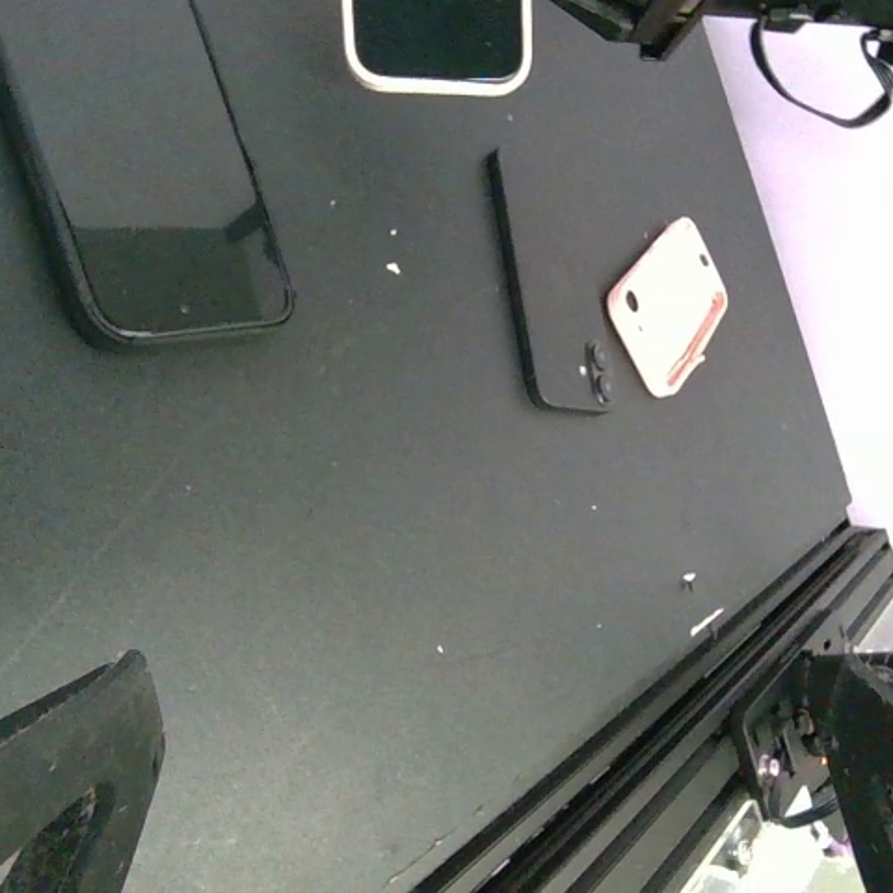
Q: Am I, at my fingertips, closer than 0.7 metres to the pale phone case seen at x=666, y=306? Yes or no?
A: Yes
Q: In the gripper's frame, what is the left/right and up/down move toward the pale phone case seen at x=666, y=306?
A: 0.112 metres to the right and 0.051 metres down
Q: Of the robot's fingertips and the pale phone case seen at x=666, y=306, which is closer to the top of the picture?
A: The pale phone case seen at x=666, y=306
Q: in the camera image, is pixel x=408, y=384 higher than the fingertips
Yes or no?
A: Yes
